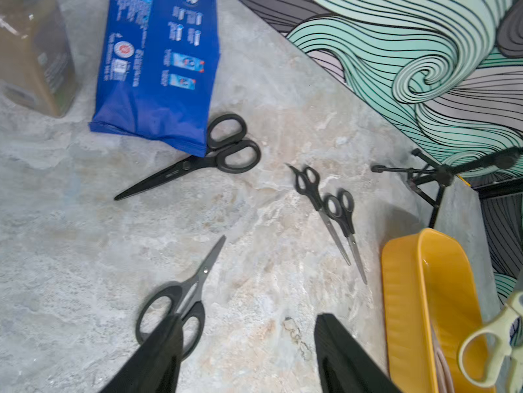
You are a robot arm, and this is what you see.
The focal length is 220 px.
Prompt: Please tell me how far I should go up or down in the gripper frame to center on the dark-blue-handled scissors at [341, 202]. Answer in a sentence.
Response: The TCP, moving up or down in the gripper's frame to center on the dark-blue-handled scissors at [341, 202], needs to go 7.0 centimetres down.

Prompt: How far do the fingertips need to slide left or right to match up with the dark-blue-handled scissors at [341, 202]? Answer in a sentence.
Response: Relative to the jaws, the side-to-side position of the dark-blue-handled scissors at [341, 202] is 14.5 centimetres to the right.

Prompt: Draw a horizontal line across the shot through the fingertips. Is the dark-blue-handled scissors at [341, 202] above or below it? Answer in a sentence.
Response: In the shot, the dark-blue-handled scissors at [341, 202] is above the fingertips.

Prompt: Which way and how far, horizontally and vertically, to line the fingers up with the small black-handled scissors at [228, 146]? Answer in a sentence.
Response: Relative to where the gripper currently aims, the small black-handled scissors at [228, 146] lie 2.6 centimetres to the left and 2.0 centimetres up.

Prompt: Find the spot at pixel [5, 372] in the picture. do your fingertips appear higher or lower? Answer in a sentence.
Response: The fingertips are higher in the picture.

